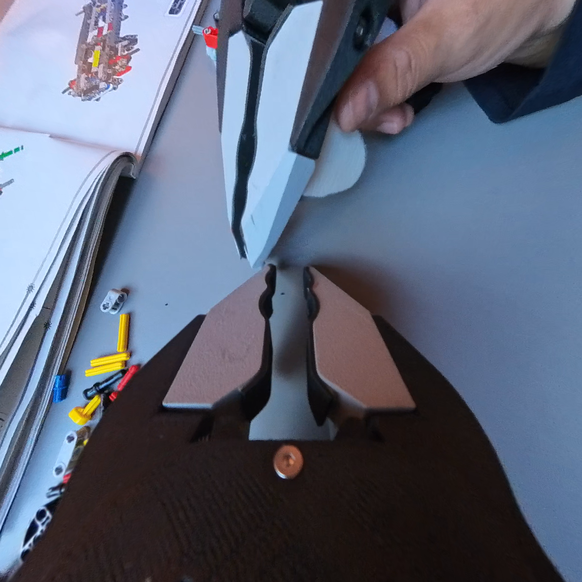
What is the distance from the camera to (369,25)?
73 millimetres

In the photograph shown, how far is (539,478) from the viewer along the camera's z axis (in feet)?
0.391

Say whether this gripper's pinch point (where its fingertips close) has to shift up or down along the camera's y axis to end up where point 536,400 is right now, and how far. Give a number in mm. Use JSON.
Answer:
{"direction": "down", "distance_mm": 72}

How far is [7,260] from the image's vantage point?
0.507 ft

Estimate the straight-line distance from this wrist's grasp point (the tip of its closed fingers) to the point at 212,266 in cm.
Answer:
5.3

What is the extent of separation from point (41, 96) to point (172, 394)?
0.972 ft

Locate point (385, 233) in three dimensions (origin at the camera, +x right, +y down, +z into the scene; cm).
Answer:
(6.0, -3.7, 15.6)

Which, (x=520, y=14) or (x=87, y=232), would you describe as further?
(x=87, y=232)

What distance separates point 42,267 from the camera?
14.7 cm

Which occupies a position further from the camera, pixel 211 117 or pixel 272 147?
pixel 211 117

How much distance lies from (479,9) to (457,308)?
0.132 meters

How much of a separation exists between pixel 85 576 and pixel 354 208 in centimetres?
17.5

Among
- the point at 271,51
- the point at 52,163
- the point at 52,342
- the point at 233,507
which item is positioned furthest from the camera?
the point at 52,163

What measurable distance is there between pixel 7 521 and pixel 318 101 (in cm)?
26.2

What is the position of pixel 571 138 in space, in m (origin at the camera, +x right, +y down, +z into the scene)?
(0.181, -0.099, 0.158)

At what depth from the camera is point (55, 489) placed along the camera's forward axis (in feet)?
0.439

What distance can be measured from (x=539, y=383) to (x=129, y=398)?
18.6 cm

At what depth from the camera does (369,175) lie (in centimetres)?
16.6

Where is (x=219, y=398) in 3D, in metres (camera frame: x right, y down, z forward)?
(-0.019, 0.029, 0.065)

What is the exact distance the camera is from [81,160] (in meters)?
0.167

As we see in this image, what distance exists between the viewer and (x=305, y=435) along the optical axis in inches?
5.26

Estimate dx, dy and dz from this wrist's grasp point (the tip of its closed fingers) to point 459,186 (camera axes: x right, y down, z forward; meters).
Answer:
(0.110, -0.052, 0.006)

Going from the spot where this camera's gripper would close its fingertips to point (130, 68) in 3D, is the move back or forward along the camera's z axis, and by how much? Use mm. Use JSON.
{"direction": "forward", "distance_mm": 52}

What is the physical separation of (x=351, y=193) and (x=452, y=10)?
0.278 feet

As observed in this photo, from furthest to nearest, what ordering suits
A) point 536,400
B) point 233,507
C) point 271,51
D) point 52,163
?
point 52,163 > point 536,400 > point 271,51 > point 233,507

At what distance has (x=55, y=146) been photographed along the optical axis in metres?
0.175

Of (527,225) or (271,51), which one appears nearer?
(271,51)
